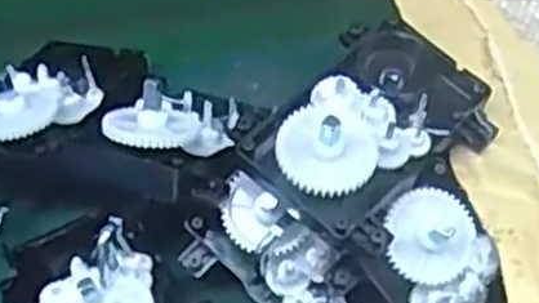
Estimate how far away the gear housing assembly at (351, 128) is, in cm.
39.8
